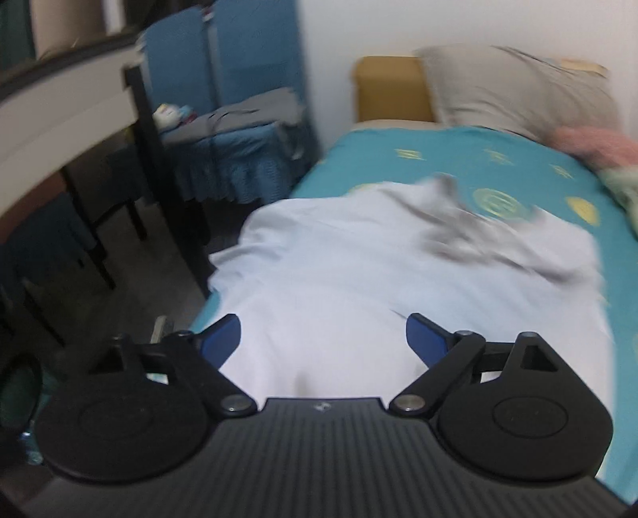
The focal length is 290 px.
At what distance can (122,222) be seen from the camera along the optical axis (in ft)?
4.13

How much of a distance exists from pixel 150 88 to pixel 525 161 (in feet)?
4.83

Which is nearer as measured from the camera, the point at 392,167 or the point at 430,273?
the point at 430,273

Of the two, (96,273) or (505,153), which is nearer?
(505,153)

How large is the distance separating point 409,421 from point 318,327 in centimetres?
22.5

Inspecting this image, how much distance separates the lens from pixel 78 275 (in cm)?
97.0

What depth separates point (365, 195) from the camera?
428 mm

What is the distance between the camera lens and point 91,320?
788 millimetres

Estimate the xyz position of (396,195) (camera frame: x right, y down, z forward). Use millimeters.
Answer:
(103, -70, 413)

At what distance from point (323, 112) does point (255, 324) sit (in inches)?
39.33

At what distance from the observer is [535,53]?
643mm

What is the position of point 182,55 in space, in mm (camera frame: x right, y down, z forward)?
(-608, -816, 977)

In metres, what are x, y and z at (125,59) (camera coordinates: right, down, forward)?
(-0.371, -0.345, 0.378)

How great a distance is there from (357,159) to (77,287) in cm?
119.6

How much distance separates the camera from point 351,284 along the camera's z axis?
0.31 meters

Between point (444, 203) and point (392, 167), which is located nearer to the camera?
point (444, 203)

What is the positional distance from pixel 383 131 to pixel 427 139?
0.12 metres

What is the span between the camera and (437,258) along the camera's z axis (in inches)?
12.66

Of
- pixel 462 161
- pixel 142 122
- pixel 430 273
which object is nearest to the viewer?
pixel 430 273

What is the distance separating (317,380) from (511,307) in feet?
0.69

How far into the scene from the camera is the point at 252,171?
835 mm

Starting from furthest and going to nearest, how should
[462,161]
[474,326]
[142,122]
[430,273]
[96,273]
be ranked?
1. [96,273]
2. [462,161]
3. [142,122]
4. [430,273]
5. [474,326]

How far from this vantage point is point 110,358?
6.6 cm
